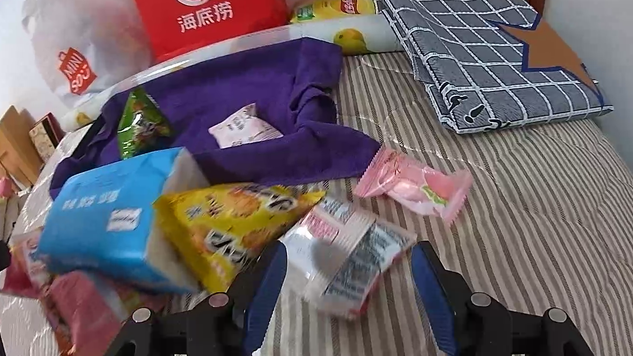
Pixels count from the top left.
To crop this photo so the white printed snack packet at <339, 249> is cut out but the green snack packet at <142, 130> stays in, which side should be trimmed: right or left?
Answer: Right
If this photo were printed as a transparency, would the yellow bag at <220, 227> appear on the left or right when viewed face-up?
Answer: Left
